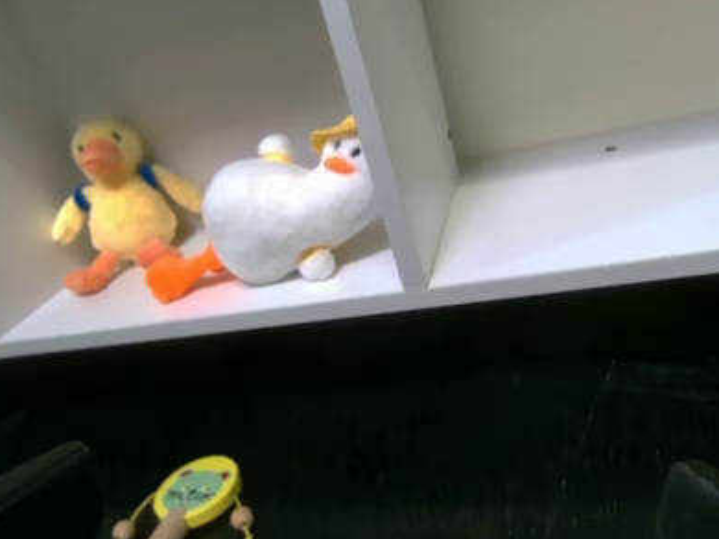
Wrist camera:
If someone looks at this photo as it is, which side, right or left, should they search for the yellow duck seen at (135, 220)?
left

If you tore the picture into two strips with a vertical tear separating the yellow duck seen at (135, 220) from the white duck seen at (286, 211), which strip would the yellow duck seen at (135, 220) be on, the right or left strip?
left

